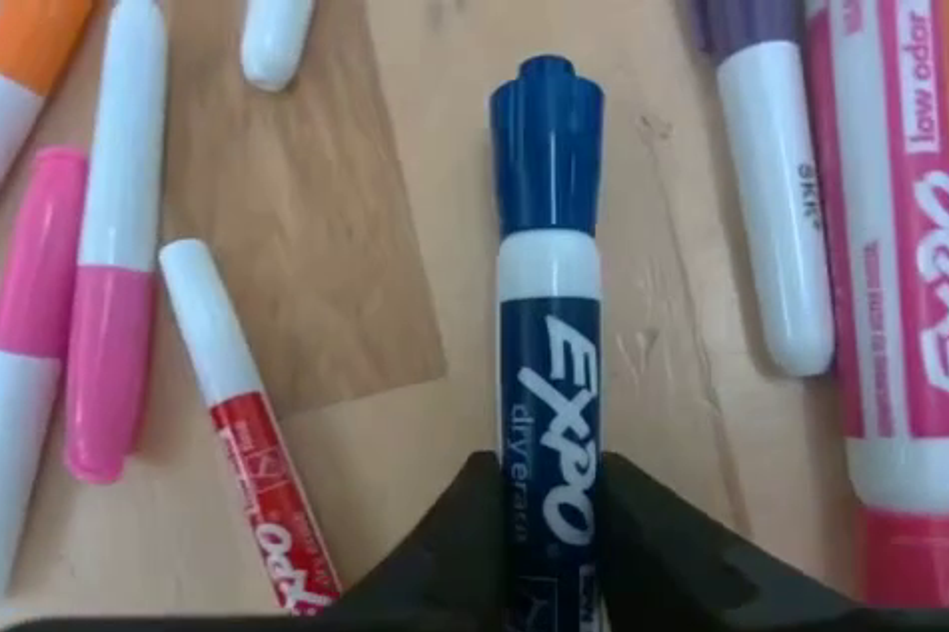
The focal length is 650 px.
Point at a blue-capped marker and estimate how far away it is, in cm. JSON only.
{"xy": [548, 107], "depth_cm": 9.2}
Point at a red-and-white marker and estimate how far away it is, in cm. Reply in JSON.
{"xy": [280, 521], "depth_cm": 10.7}
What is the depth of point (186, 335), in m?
0.11
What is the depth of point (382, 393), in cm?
11.3
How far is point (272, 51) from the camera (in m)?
0.11
